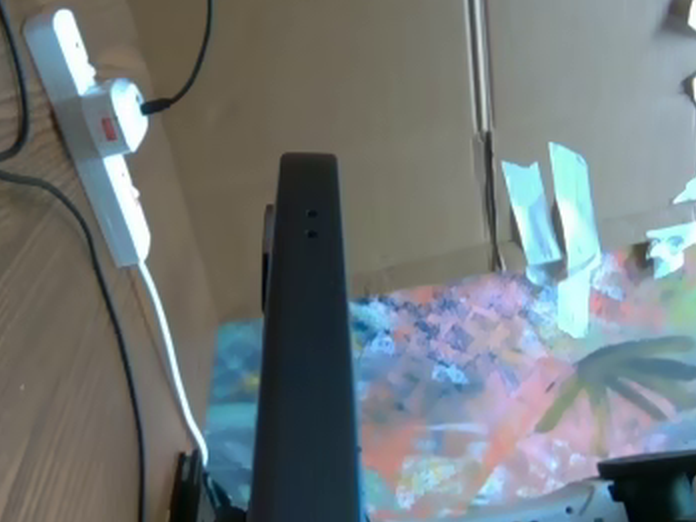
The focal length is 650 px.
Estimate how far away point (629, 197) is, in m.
0.976
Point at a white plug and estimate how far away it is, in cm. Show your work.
Location: (103, 123)
Edge pixels: (60, 11), (149, 236)
Apparent size = sqrt((149 - 60)^2 + (236 - 11)^2) = 242 px
Actual size: about 19.5 cm
Depth = focal length * actual size / apparent size = 650 * 19.5 / 242 = 52.4 cm
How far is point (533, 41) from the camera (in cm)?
86.9
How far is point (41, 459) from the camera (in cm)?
36.5
